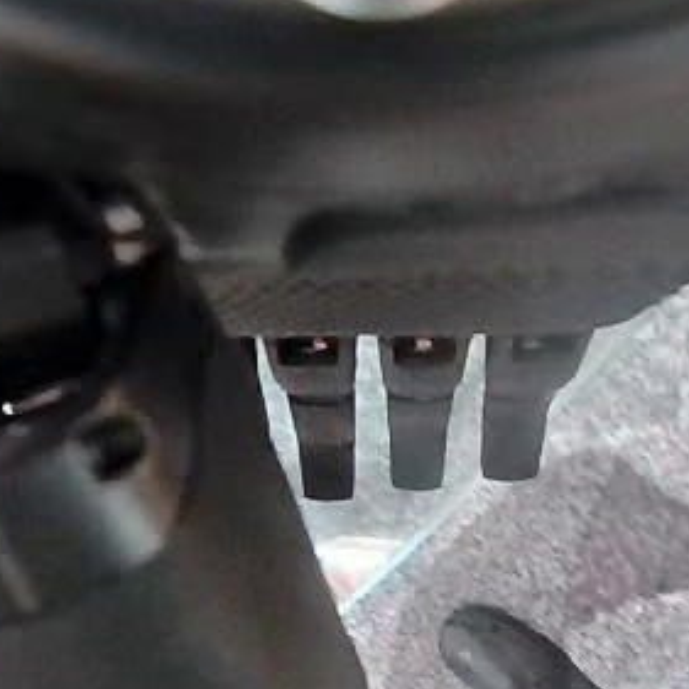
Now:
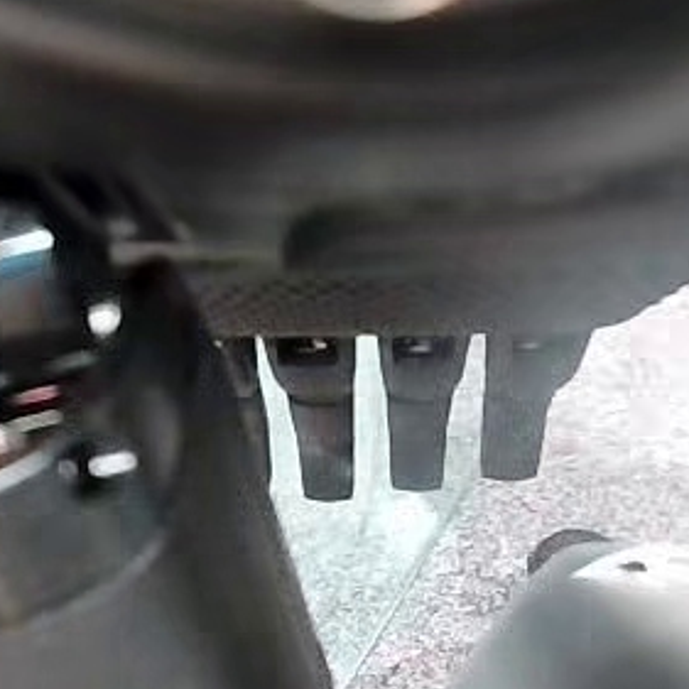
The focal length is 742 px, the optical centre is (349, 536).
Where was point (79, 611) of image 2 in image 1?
moved
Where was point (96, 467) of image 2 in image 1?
moved
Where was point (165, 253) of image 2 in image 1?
on the gripper
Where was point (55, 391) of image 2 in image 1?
moved
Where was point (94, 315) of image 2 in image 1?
moved
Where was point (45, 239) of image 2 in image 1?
moved
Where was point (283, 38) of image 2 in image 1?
on the gripper
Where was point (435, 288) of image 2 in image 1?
on the gripper
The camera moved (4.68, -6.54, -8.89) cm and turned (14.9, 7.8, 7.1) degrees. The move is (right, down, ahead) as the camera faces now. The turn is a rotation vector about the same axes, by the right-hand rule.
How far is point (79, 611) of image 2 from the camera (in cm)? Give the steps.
Match in image 1: it moved, so can't triangulate
Depth ≈ 6.3 cm
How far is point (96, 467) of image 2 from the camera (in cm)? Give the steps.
Match in image 1: it moved, so can't triangulate
Depth ≈ 5.9 cm
